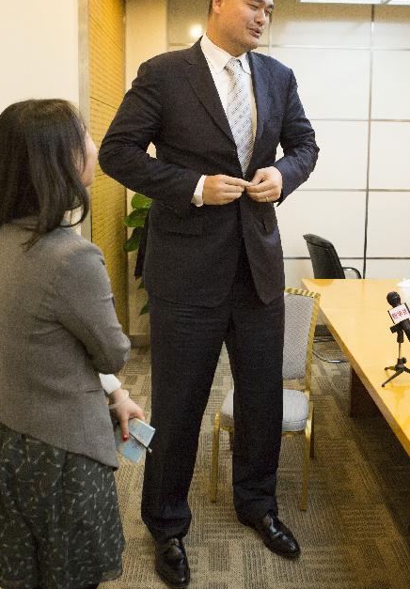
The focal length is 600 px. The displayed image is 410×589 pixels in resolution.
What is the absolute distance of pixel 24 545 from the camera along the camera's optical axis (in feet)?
4.21

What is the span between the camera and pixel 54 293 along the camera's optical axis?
112cm

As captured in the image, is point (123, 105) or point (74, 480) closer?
point (74, 480)

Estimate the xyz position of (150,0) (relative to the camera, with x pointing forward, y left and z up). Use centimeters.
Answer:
(472, 44, 237)

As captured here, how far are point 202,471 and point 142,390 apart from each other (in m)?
1.22

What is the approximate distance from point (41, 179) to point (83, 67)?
2469 mm

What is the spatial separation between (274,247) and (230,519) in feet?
3.93

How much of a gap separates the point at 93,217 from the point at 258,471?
2.01m

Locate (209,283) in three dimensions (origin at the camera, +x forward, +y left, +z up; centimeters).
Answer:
(198, -1, 4)

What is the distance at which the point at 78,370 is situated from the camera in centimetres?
122

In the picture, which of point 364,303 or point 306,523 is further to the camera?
point 364,303

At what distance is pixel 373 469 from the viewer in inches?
116

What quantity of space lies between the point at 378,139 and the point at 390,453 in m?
2.98

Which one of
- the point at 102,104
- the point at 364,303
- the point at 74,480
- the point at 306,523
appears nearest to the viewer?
the point at 74,480

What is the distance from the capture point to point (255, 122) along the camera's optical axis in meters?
1.97

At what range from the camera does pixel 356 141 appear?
5.07 metres

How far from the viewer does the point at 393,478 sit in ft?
9.34

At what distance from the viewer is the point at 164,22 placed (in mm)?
4753

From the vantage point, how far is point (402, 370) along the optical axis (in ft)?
6.37

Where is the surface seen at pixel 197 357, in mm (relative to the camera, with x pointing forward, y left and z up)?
(2059, 26, -212)

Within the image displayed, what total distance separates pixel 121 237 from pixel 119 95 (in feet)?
3.64

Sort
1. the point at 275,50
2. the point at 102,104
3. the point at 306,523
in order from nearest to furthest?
the point at 306,523 → the point at 102,104 → the point at 275,50

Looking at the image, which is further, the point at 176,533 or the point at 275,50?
the point at 275,50
